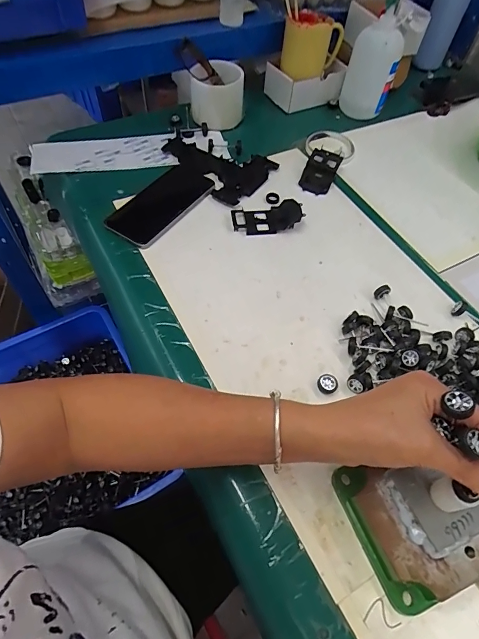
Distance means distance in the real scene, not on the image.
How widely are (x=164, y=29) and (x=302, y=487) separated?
667 mm

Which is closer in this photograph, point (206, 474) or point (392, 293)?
point (206, 474)

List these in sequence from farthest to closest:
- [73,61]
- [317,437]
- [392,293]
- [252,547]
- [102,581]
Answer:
1. [73,61]
2. [392,293]
3. [102,581]
4. [252,547]
5. [317,437]

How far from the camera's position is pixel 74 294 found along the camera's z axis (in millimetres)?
939

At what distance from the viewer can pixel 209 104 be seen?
61.8 cm

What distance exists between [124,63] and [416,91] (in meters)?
0.588

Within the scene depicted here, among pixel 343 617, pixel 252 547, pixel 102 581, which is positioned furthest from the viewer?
pixel 102 581

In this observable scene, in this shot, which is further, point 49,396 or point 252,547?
point 252,547

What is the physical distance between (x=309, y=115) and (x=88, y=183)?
40.5 cm

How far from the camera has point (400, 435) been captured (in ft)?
0.837

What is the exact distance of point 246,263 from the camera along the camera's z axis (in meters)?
0.498

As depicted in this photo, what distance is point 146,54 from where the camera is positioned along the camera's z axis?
0.602 meters

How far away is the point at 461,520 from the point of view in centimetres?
30.8

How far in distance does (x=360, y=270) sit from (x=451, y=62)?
652mm

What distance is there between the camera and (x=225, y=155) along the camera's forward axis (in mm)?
604

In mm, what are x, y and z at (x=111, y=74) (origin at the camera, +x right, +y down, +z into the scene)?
(-206, -393, 617)

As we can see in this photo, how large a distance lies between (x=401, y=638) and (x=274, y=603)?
0.099m

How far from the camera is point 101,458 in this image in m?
0.295

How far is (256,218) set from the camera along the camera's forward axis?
0.535 m

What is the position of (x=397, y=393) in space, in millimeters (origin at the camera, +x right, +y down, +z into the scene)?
(114, 54, 277)

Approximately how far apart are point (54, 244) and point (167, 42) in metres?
0.457

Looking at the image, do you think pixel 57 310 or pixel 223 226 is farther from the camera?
pixel 57 310

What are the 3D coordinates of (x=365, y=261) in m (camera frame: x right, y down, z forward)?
(0.167, -0.076, 0.506)
